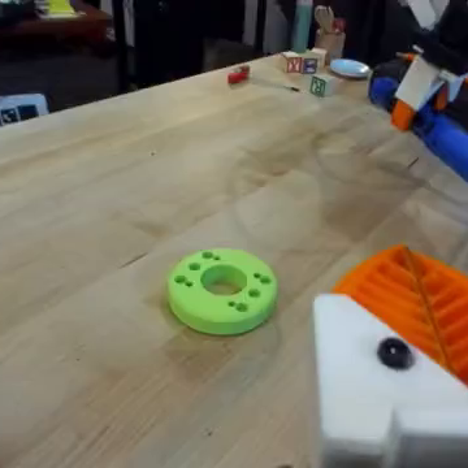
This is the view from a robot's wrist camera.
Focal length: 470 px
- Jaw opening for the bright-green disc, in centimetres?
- Around 8.5 cm across.
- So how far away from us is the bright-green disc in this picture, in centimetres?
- I'd estimate 40.7 cm.
